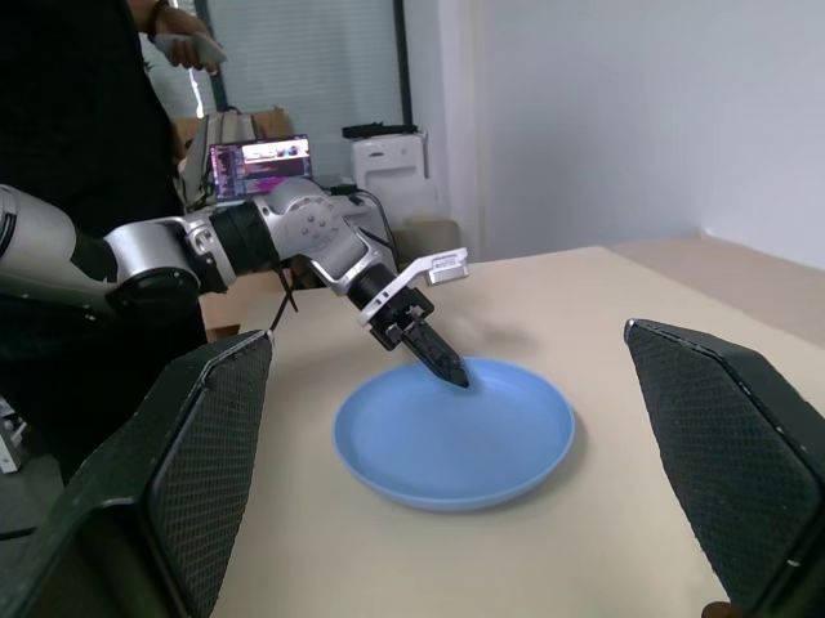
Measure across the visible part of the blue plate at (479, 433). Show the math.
True size ≈ 17.8 cm
Edge pixels: (336, 444), (574, 427)
Size in pixels = sqrt((574 - 336)^2 + (444 - 427)^2) = 239 px
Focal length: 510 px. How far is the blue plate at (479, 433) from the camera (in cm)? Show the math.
Distance from the camera = focal length * true size / size in pixels = 510 * 17.8 / 239 = 38.0 cm
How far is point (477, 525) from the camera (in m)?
0.318
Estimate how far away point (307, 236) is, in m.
0.449
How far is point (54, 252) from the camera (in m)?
0.330
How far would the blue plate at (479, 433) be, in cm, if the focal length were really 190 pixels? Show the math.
Distance from the camera = focal length * true size / size in pixels = 190 * 17.8 / 239 = 14.2 cm
